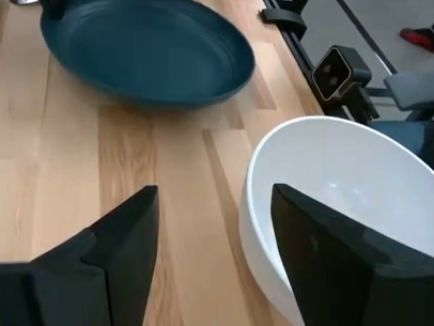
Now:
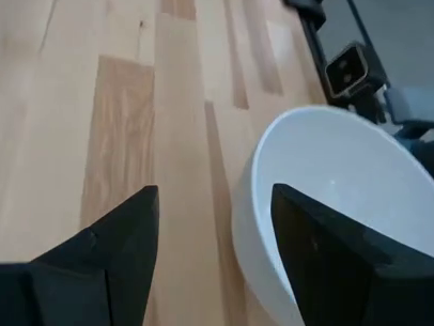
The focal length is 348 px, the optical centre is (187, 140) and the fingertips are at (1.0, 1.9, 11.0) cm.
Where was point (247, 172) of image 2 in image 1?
[245, 183]
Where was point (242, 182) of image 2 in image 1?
[242, 196]
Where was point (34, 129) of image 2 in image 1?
[49, 185]
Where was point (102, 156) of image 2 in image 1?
[113, 196]
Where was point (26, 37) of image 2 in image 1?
[27, 102]
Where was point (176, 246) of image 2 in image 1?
[195, 268]
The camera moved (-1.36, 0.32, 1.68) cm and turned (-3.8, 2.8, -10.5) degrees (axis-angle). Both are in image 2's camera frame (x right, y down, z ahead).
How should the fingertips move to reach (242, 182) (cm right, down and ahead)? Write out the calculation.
Match in image 1: (242, 196)
Lens distortion: small
Corrected for the turn = (242, 196) rotated by (3.8, -2.8, 10.5) degrees = (216, 180)
Parallax in x = 216 - 242 = -26 px
Pixels from centre = 216 - 187 = 29 px
Depth = (focal length * move right - pixels from centre * move ahead) / parallax = (348 * (-1.36) - 29 * 1.68) / (-26) = (-473.28 - 48.72) / (-26) = -522 / (-26) = 20.1 cm
Right of the camera = (x - centre x) * depth / focal length = (242 - 187) * 20.1 / 348 = 3.2 cm
Down from the camera = (y - centre y) * depth / focal length = (182 - 140) * 20.1 / 348 = 2.4 cm
Offset = (right, down, depth) - fingertips = (3.2, 2.4, 20.1) - (1.0, 1.9, 11.0) = (2.2, 0.5, 9.1) cm
Between the fingers? no
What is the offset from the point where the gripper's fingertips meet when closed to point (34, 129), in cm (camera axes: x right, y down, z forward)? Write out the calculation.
Match in image 1: (49, 185)
Lens distortion: small
Corrected for the turn = (49, 185) rotated by (3.8, -2.8, 10.5) degrees = (26, 135)
Parallax in x = 26 - 34 = -8 px, too small to triangulate
Depth: about 22.6 cm
Right of the camera = (x - centre x) * depth / focal length = (34 - 187) * 22.6 / 348 = -9.9 cm
Down from the camera = (y - centre y) * depth / focal length = (129 - 140) * 22.6 / 348 = -0.7 cm
Offset = (right, down, depth) - fingertips = (-9.9, -0.7, 22.6) - (1.0, 1.9, 11.0) = (-10.9, -2.6, 11.6) cm
Between the fingers? no
